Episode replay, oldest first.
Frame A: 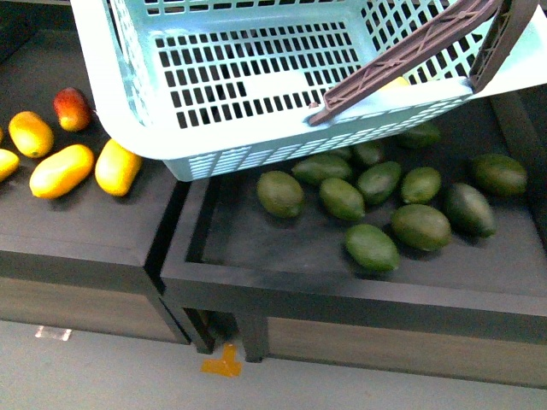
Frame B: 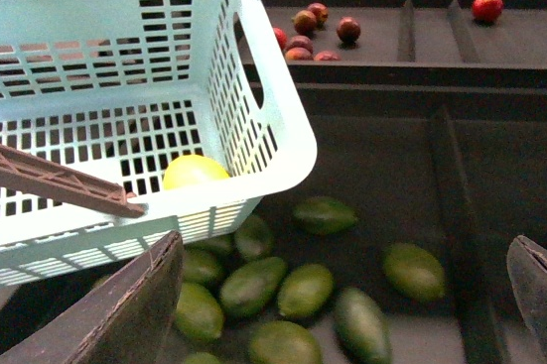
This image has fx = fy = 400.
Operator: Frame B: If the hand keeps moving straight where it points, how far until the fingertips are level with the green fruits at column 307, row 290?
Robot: 9.8 inches
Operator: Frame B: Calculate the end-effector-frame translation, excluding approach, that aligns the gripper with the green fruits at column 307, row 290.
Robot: Left by 0.6 inches / down by 11.6 inches
